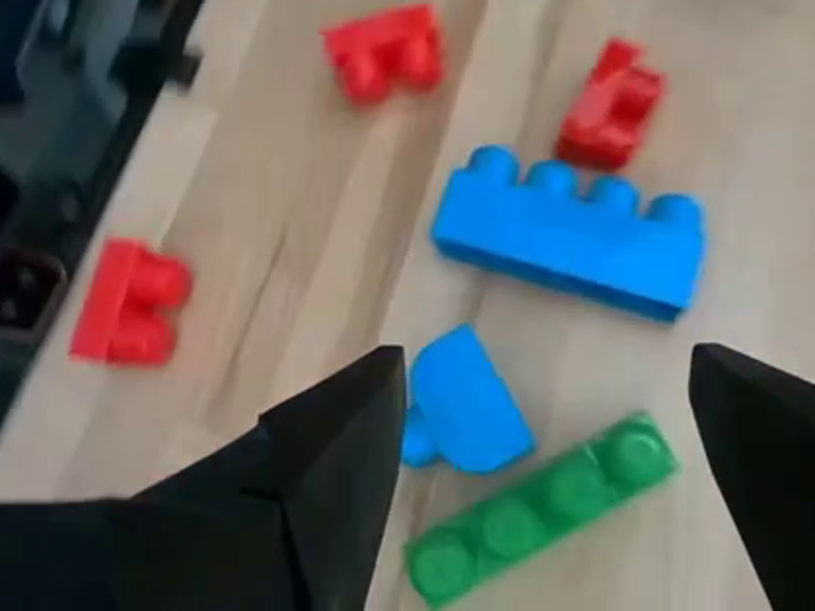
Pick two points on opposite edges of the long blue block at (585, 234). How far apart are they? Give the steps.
Physical size ~ 12.9 cm
Edges: (443, 195), (702, 266)
Apparent size = sqrt((702 - 443)**2 + (266 - 195)**2) = 269 px
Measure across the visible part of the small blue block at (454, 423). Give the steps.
Physical size ~ 6.1 cm
Edges: (419, 352), (480, 474)
Apparent size = sqrt((480 - 419)**2 + (474 - 352)**2) = 136 px
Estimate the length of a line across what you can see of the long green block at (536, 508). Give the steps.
Physical size ~ 2.9 cm
Edges: (520, 479), (555, 541)
Apparent size = sqrt((555 - 520)**2 + (541 - 479)**2) = 71 px
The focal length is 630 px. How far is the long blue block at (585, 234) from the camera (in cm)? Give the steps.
Distance from the camera = focal length * physical size / apparent size = 630 * 12.9 / 269 = 30.2 cm
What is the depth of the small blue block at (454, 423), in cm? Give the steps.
Distance from the camera = focal length * physical size / apparent size = 630 * 6.1 / 136 = 28.3 cm
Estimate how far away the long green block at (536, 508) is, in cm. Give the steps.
Distance from the camera = focal length * physical size / apparent size = 630 * 2.9 / 71 = 25.7 cm
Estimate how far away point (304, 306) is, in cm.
33.9
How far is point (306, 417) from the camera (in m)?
0.08
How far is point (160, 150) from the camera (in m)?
0.38
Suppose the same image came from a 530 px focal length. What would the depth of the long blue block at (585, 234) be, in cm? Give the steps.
Distance from the camera = focal length * physical size / apparent size = 530 * 12.9 / 269 = 25.4 cm
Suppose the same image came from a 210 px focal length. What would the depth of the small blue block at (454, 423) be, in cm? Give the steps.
Distance from the camera = focal length * physical size / apparent size = 210 * 6.1 / 136 = 9.4 cm
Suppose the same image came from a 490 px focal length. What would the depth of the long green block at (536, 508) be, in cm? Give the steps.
Distance from the camera = focal length * physical size / apparent size = 490 * 2.9 / 71 = 20.0 cm
